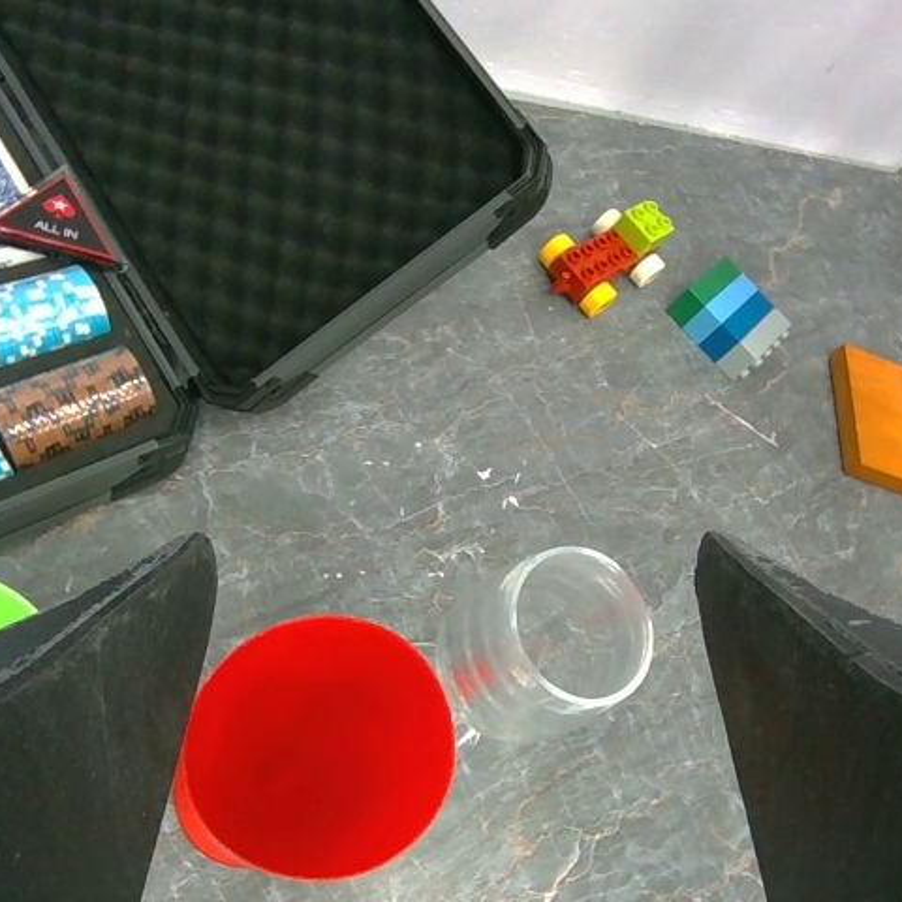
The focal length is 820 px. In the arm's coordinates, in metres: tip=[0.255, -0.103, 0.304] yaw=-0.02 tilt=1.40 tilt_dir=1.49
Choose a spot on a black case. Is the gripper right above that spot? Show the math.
Black case: pixel (295, 141)
Going straight down, the gripper lands at: (301, 716)
Gap right in the picture: about -0.028 m
Gap up in the picture: about 0.298 m
Picture right, in the arm's axes = (cos(yaw), sin(yaw)) = (cos(-0.02), sin(-0.02)) = (1.000, -0.020)
Picture up, in the arm's axes = (-sin(yaw), cos(yaw)) = (0.020, 1.000)
Move = gap right * picture right + gap up * picture up = -0.028 * (1.000, -0.020) + 0.298 * (0.020, 1.000) = (-0.022, 0.299) m
Goal = tip + move = (0.255, -0.103) + (-0.022, 0.299) = (0.233, 0.196) m
Distance to move = sqrt((-0.022)^2 + 0.299^2) = 0.300 m
Lined up (within 0.02 m)? 0.300 >= 0.02, so no
